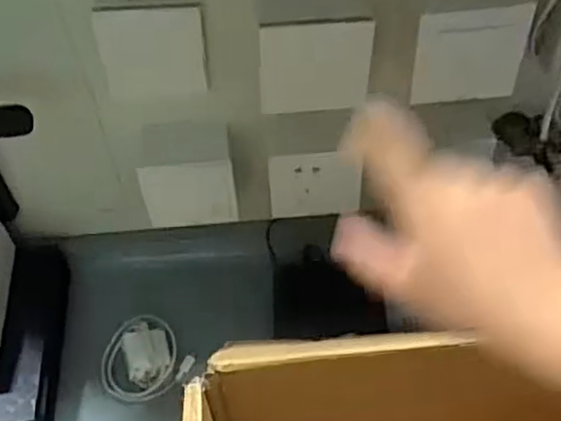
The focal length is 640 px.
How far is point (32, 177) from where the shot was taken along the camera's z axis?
0.697 m

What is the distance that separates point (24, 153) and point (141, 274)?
0.196 meters

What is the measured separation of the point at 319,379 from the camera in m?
0.602

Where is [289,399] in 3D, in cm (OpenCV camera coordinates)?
(0.8, 17.4, 59.5)

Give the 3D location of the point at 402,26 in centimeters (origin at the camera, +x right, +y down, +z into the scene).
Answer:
(10.2, -15.3, 53.9)

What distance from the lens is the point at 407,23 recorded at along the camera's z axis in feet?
1.764

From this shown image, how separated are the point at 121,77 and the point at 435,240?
38.3 centimetres

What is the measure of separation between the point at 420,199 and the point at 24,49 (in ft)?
1.540

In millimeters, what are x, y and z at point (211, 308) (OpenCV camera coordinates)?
(-85, 121, 795)

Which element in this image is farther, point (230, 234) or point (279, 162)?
point (230, 234)

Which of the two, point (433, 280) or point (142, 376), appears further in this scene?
point (142, 376)

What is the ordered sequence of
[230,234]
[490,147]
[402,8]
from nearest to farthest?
[402,8]
[490,147]
[230,234]

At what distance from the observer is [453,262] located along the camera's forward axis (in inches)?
12.20

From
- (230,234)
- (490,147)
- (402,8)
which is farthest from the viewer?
(230,234)

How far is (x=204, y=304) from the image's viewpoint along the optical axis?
79.3 centimetres

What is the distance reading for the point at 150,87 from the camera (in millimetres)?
605

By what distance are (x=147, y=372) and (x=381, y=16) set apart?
0.396 m

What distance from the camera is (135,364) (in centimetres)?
63.0

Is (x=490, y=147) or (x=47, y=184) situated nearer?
(x=490, y=147)

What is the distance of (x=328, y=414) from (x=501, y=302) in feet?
1.110

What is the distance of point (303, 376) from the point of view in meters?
0.596

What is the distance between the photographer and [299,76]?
517mm

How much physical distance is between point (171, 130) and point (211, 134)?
0.128 ft
